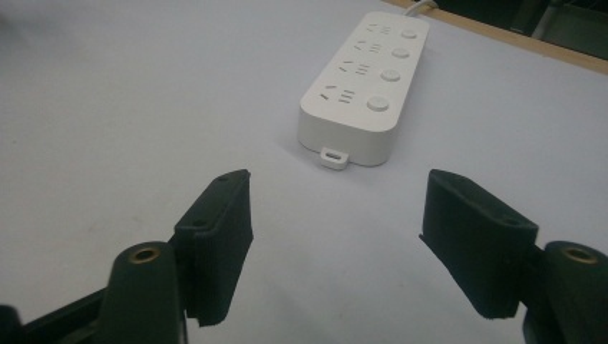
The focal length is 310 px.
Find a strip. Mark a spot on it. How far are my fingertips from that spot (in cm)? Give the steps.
Where the fingertips would meet: pixel (328, 190), depth ~ 11.2 cm
Strip: pixel (366, 76), depth ~ 23.7 cm
Forward = object depth - fingertip depth = 23.7 - 11.2 = 12.5 cm
Right of the fingertips ~ 3.9 cm
Down from the fingertips ~ -7.9 cm
Total distance = sqrt(forward**2 + right**2 + down**2) = sqrt(12.5**2 + 3.9**2 + (-7.9)**2) = 15.3 cm
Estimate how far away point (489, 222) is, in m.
0.07
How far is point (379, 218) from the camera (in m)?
0.19
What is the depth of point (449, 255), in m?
0.09
